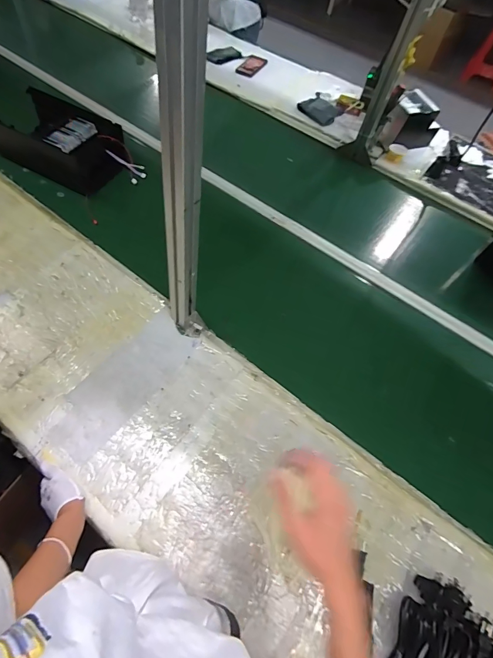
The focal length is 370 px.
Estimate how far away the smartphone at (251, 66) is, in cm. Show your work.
Edges: (235, 72), (266, 60)
Real size across the line of sight ≈ 14.0 cm
Size in pixels = √((266 − 235)² + (72 − 60)²) = 33 px
Distance = focal length × real size ÷ size in pixels = 370 × 14.0 ÷ 33 = 157.0 cm
